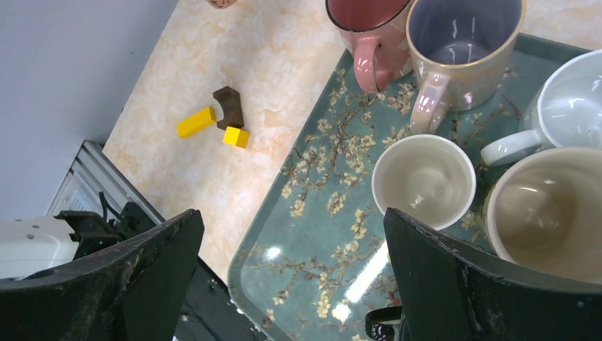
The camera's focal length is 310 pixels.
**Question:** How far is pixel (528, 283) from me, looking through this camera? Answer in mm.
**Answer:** Depth: 63 mm.

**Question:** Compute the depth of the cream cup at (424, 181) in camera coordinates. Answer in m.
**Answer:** Roughly 0.342 m from the viewpoint.

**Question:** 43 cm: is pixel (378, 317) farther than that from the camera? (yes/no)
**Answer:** no

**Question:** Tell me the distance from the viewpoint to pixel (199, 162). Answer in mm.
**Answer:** Its depth is about 505 mm.

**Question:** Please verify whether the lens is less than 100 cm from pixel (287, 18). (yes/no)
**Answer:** yes

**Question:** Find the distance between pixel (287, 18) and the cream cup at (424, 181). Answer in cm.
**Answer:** Roughly 31.7 cm in a straight line.

